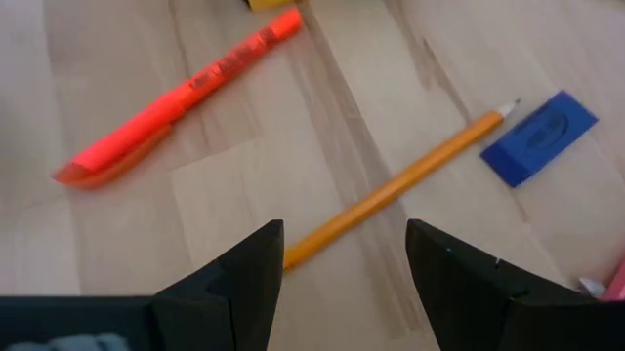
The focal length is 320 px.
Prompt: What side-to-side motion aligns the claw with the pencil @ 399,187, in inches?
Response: 1.1 to the right

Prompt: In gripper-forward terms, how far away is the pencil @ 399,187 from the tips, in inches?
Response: 1.2

